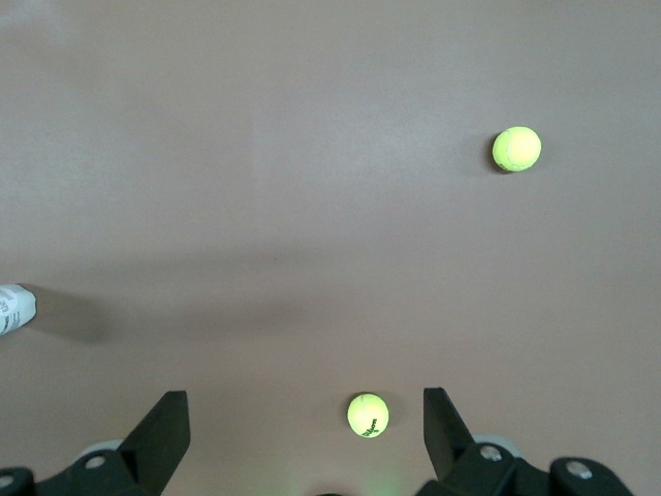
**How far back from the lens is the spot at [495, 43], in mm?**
Somewhere near 599 mm.

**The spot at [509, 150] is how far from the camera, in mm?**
It's 580 mm away.

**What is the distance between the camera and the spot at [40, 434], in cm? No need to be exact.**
About 70 cm.

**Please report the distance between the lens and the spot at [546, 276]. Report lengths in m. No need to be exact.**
About 0.66 m.

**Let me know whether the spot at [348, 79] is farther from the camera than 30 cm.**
yes

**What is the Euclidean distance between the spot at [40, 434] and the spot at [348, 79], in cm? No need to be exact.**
Straight line: 81 cm.

